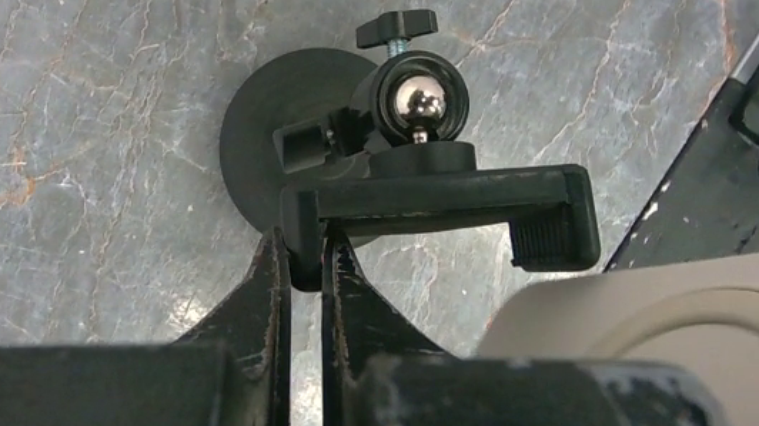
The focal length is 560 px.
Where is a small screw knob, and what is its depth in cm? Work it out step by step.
Pixel: (405, 24)
Edge pixels: (356, 34), (436, 18)
Size in the image = sqrt((436 - 356)^2 + (34 - 18)^2) = 82 px
Real size: about 2.3 cm
Distance = focal length * real size / size in the image = 560 * 2.3 / 82 = 15.7 cm
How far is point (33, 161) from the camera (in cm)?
30.3
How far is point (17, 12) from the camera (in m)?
0.304
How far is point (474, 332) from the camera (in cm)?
32.1
